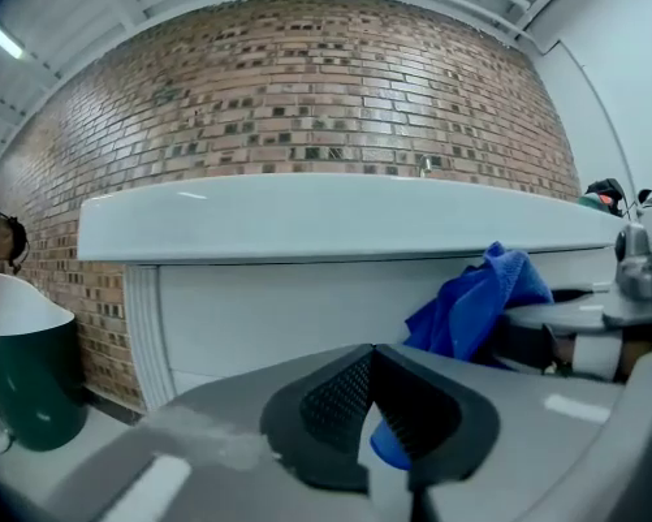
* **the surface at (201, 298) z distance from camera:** 14 cm.
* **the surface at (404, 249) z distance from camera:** 10 cm.
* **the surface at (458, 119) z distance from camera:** 57 cm.
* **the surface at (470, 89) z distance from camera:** 56 cm.
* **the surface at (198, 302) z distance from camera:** 14 cm.
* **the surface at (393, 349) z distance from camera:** 10 cm.
